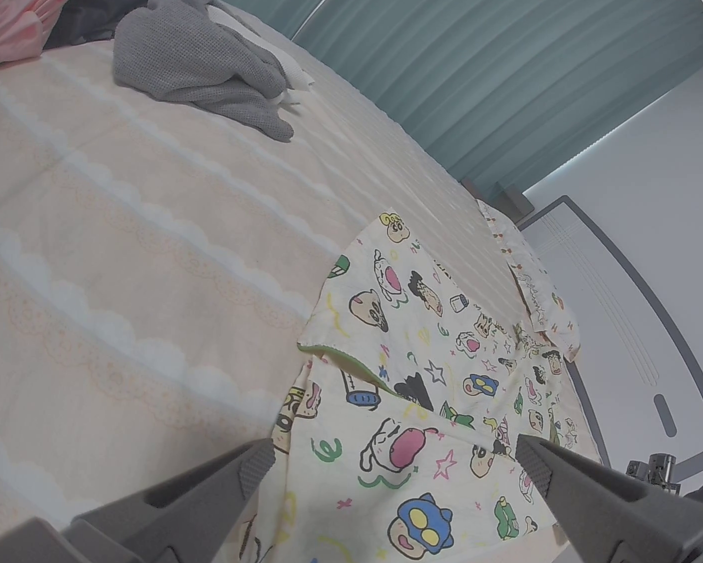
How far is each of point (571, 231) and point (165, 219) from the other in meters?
1.56

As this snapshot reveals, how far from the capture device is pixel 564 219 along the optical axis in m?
1.12

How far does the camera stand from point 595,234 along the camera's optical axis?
3.076ft

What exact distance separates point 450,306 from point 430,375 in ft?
0.43

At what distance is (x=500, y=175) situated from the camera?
58.79 inches

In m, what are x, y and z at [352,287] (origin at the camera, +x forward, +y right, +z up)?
(0.211, 0.000, -0.005)

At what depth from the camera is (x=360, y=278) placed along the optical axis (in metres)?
0.23

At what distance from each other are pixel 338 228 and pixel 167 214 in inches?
6.08

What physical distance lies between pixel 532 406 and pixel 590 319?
849 millimetres

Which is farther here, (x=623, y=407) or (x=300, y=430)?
(x=623, y=407)

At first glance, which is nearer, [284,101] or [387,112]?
[284,101]

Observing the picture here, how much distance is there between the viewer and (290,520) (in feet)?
0.28

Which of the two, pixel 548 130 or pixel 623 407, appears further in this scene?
pixel 548 130

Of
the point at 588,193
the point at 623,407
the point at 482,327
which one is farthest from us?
the point at 588,193

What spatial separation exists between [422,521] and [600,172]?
1.88m

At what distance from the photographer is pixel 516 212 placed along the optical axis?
140.3 centimetres

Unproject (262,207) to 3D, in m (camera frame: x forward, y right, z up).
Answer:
(0.217, -0.076, 0.063)

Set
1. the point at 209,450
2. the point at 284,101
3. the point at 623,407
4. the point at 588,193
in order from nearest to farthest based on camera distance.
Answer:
the point at 209,450 < the point at 284,101 < the point at 623,407 < the point at 588,193

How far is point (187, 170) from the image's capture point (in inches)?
7.36

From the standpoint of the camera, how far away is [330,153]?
37.4cm

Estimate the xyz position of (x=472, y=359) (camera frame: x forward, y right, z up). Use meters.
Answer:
(0.279, 0.144, -0.092)

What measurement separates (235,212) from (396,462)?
0.682 ft

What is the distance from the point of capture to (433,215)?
52.9 centimetres
